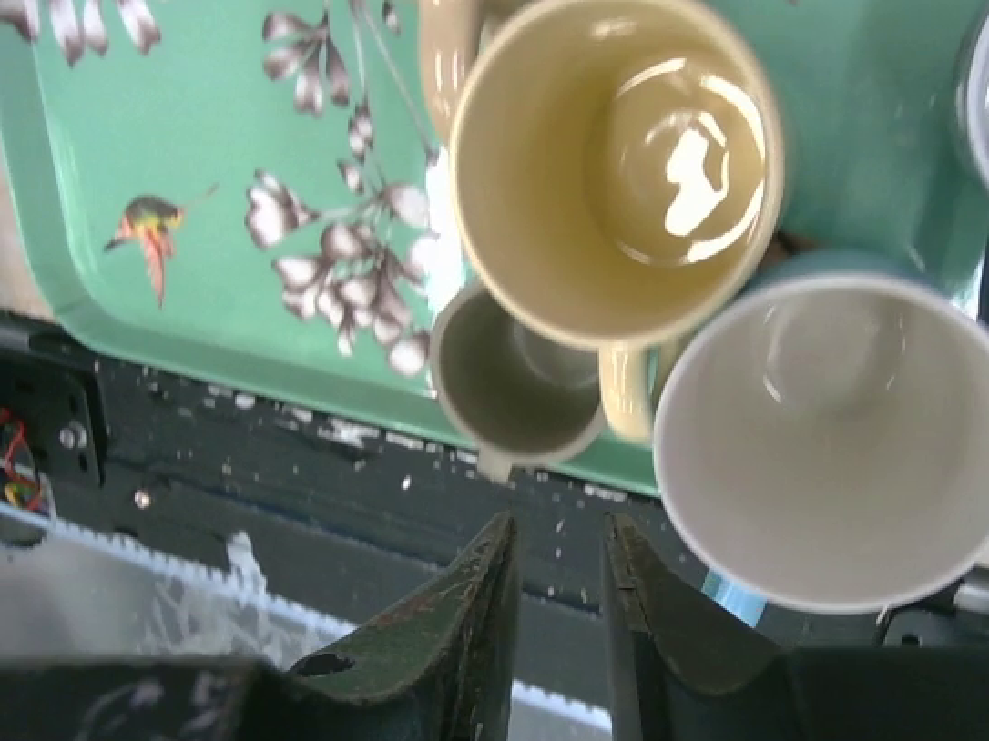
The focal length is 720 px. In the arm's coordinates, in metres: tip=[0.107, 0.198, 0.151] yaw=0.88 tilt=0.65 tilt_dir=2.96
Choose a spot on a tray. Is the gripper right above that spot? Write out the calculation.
Tray: at (246, 141)
Going straight down, the gripper lands at: (641, 448)
Gap right in the picture ≈ -0.192 m
Gap up in the picture ≈ 0.091 m
Picture right, in the arm's axes = (cos(yaw), sin(yaw)) = (cos(0.88), sin(0.88)) = (0.637, 0.771)
Picture up, in the arm's axes = (-sin(yaw), cos(yaw)) = (-0.771, 0.637)
Move = gap right × picture right + gap up × picture up = -0.192 × (0.637, 0.771) + 0.091 × (-0.771, 0.637) = (-0.192, -0.090) m
Target = tip + move = (0.107, 0.198) + (-0.192, -0.090) = (-0.085, 0.108) m
Distance to move = √((-0.192)² + (-0.090)²) = 0.212 m
Lined up (within 0.02 m)? 0.212 ≥ 0.02, so no
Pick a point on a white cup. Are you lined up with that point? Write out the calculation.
White cup: at (846, 432)
Going straight down, the gripper lands at: (641, 448)
Gap right in the picture ≈ 0.058 m
Gap up in the picture ≈ -0.007 m (measured in the arm's xy plane; from this camera angle, the point appears above the landing spot)
Picture right, in the arm's axes = (cos(yaw), sin(yaw)) = (cos(0.88), sin(0.88)) = (0.637, 0.771)
Picture up, in the arm's axes = (-sin(yaw), cos(yaw)) = (-0.771, 0.637)
Move = gap right × picture right + gap up × picture up = 0.058 × (0.637, 0.771) + (-0.007) × (-0.771, 0.637) = (0.042, 0.040) m
Target = tip + move = (0.107, 0.198) + (0.042, 0.040) = (0.149, 0.238) m
Distance to move = √(0.042² + 0.040²) = 0.058 m
Lined up (within 0.02 m)? 0.058 ≥ 0.02, so no
